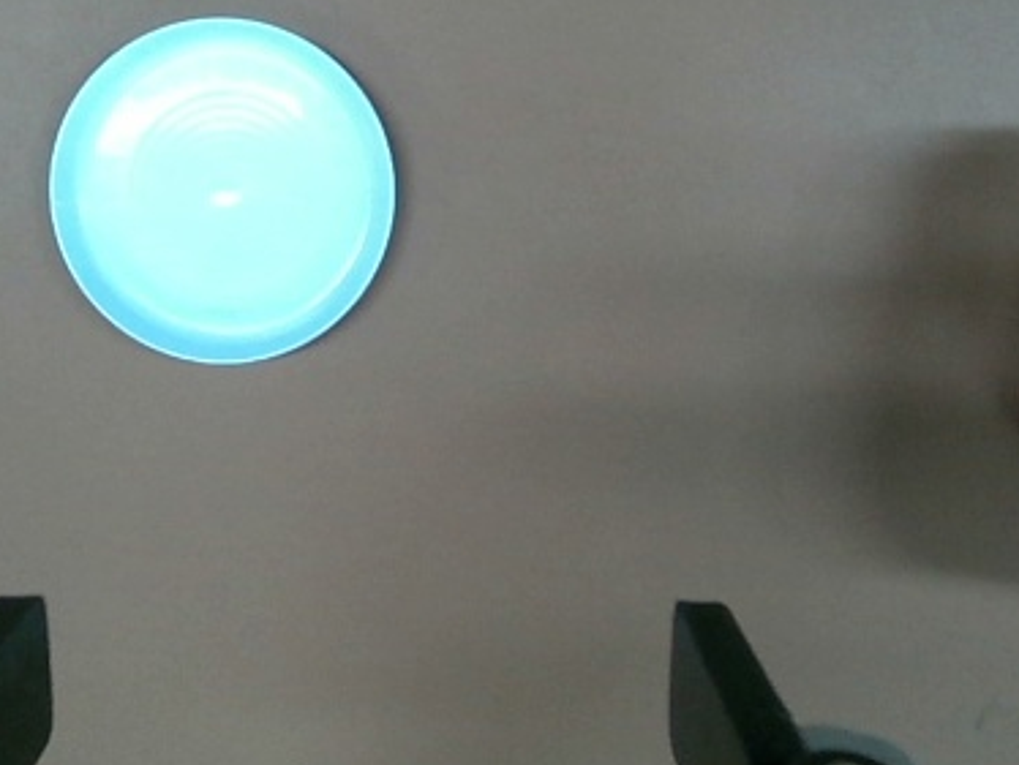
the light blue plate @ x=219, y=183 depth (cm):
58
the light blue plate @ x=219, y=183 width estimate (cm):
19
